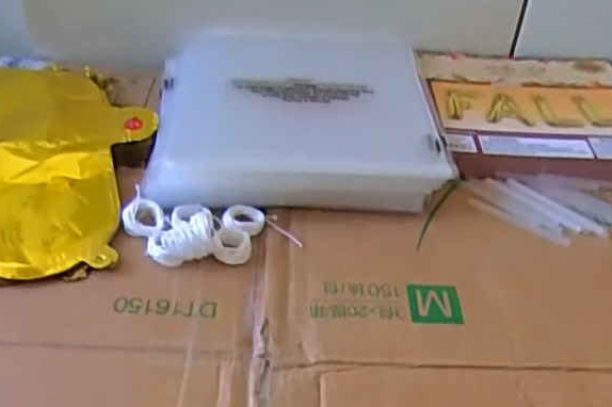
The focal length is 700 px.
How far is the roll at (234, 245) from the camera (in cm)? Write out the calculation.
Edges: (213, 246), (252, 246)
Physical size ≈ 2.6 cm
Size in pixels = 252 - 213 = 39 px
Depth = focal length × physical size / size in pixels = 700 × 2.6 / 39 = 46.7 cm
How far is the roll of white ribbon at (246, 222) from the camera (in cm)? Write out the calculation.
Edges: (225, 211), (264, 226)
Physical size ≈ 3.0 cm
Size in pixels = √((264 - 225)² + (226 - 211)²) = 42 px
Depth = focal length × physical size / size in pixels = 700 × 3.0 / 42 = 50.0 cm
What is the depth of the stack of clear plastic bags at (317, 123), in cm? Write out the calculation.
Edges: (148, 160), (456, 168)
Physical size ≈ 25.9 cm
Size in pixels = √((456 - 148)² + (168 - 160)²) = 308 px
Depth = focal length × physical size / size in pixels = 700 × 25.9 / 308 = 58.9 cm
